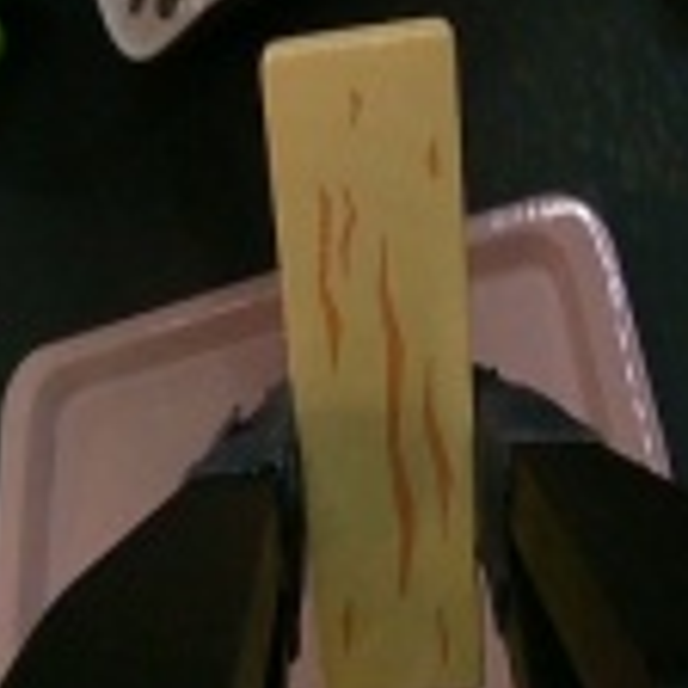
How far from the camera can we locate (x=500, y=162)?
0.903ft

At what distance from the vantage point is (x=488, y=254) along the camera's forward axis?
0.881 feet

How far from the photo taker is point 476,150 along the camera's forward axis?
0.913 ft

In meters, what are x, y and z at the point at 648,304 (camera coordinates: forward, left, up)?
(0.253, -0.080, 0.008)

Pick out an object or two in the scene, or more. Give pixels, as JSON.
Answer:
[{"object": "yellow block", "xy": [371, 353]}]

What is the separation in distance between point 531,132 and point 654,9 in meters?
0.04

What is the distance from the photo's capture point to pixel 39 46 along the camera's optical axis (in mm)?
347

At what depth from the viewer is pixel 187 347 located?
0.30 meters

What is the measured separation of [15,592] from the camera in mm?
303

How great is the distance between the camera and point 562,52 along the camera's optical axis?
274 mm

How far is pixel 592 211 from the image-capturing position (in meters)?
0.26

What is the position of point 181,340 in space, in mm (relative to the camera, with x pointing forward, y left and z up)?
(301, 51, 1)

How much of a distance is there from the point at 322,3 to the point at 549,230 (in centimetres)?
9.6

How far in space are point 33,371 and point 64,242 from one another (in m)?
0.04
